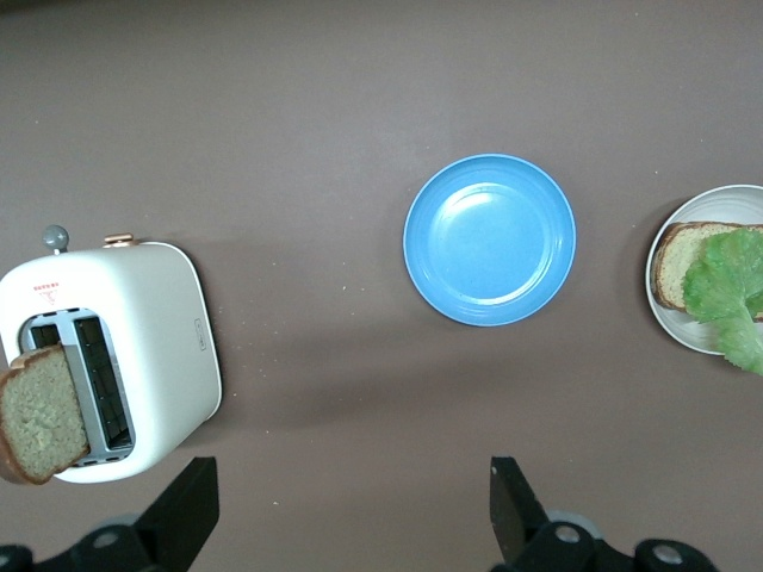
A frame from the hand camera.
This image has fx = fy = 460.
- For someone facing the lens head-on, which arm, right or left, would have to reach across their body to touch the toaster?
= left
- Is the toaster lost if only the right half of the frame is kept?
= yes
